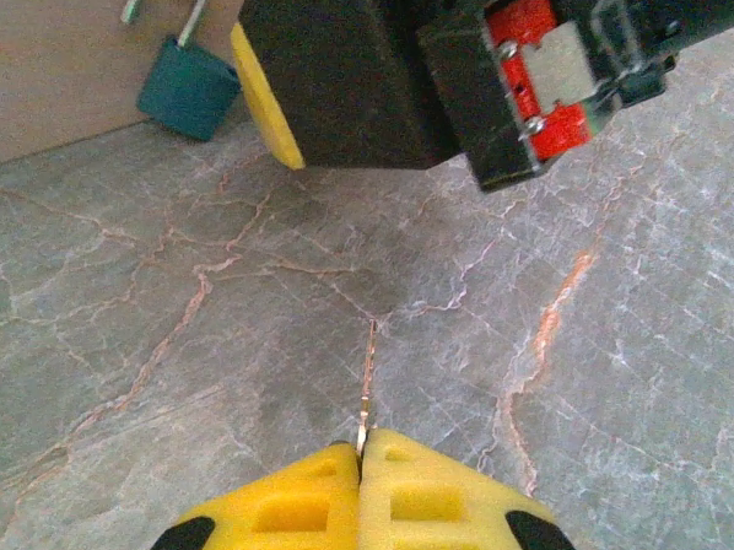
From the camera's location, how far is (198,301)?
0.131 metres

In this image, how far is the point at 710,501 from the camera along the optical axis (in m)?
0.138

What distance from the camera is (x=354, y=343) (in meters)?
0.137

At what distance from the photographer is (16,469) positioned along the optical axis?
0.331 feet

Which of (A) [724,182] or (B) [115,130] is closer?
(B) [115,130]

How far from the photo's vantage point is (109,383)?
0.115 metres

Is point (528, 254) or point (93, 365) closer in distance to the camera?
point (93, 365)

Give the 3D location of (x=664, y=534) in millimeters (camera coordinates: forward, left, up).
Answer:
(129, -80, -70)

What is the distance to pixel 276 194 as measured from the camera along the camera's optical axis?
0.516ft

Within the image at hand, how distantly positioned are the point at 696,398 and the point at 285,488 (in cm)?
14.5

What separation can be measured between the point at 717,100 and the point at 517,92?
10.72 inches

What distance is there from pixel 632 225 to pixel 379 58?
15.7cm

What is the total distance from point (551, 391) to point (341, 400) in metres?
0.064

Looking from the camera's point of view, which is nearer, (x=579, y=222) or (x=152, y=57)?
(x=152, y=57)

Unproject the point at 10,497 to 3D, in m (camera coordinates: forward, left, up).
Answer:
(0.098, 0.075, -0.047)

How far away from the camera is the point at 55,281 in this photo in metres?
0.124

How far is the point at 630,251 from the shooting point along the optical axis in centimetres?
18.5
